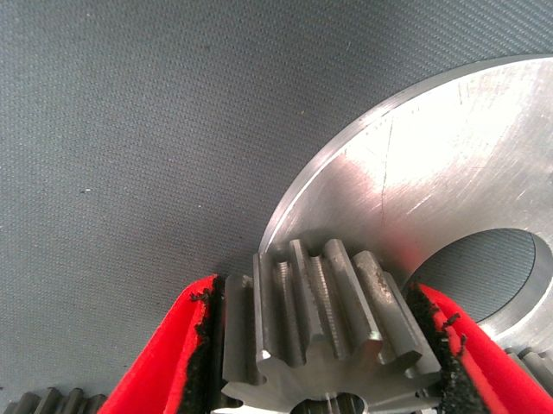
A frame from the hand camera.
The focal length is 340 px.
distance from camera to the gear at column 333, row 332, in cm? Estimated at 6.5cm.
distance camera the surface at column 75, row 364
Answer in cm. The depth is 11.7cm.
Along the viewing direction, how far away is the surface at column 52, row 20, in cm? Somewhere near 6.6cm.
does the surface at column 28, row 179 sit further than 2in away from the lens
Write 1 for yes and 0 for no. 1
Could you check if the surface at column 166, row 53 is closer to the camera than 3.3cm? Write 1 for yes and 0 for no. 0
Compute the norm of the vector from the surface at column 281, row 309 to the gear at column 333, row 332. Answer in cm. About 1.3cm, straight-line.
